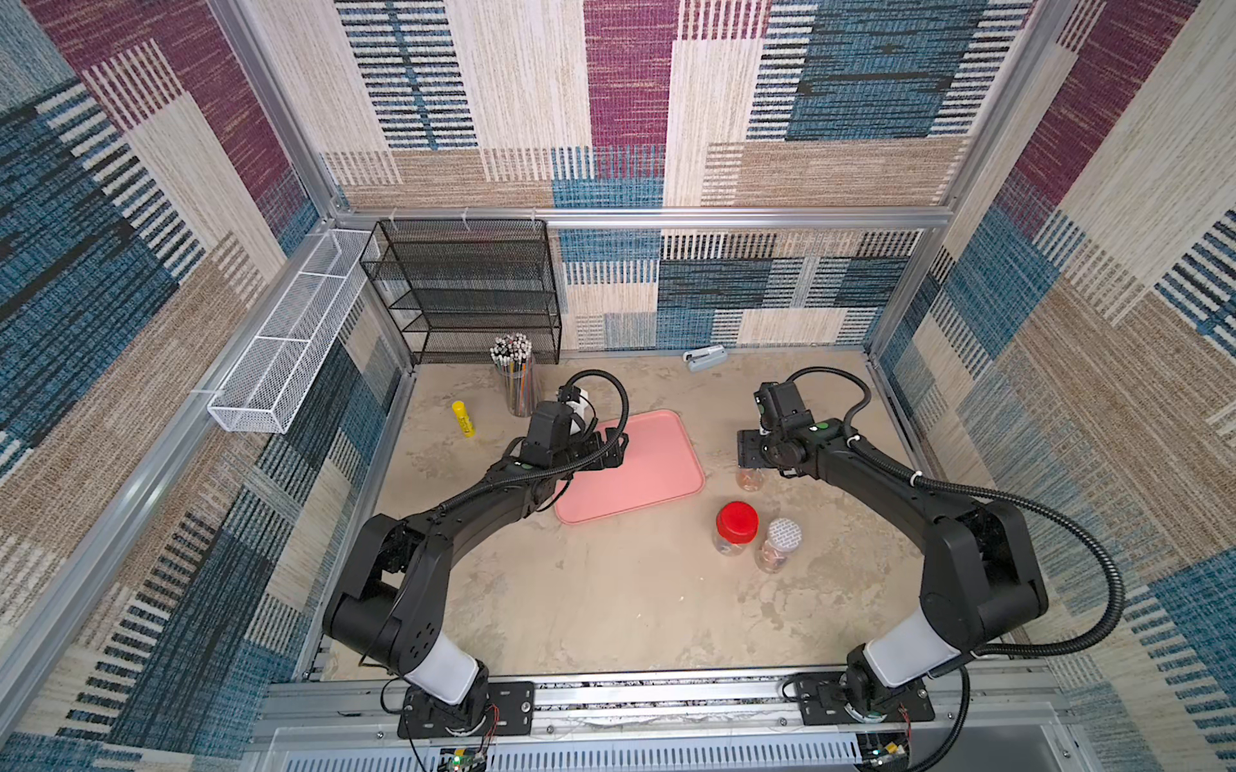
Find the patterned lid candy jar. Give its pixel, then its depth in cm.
(785, 535), 80.5 cm
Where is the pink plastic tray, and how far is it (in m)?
(661, 451), 1.042 m
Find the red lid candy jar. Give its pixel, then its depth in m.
(735, 530), 0.825 m
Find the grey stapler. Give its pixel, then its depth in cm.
(706, 359), 118.9 cm
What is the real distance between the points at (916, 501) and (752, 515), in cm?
36.6
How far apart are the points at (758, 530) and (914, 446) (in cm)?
50.6
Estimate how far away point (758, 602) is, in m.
0.85
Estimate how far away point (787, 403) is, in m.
0.72
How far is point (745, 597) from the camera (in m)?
0.86
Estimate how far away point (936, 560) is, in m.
0.47
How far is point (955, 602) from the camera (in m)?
0.46
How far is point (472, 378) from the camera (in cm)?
119.8
